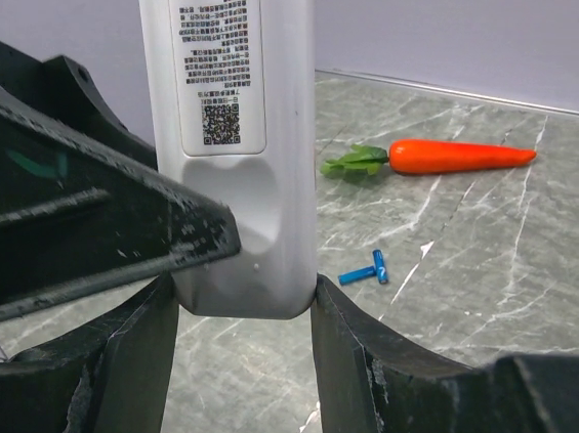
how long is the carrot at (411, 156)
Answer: In real life, the carrot at (411, 156) is about 178 mm long.
